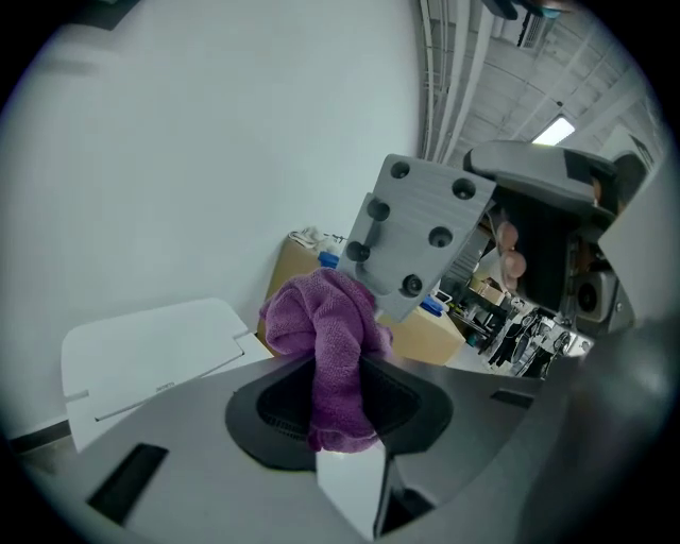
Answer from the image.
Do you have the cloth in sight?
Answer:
Yes.
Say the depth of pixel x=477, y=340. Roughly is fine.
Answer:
227 cm.
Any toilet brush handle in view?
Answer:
No.
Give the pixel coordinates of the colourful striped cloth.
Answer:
I can't answer that: there isn't a colourful striped cloth in the photo.
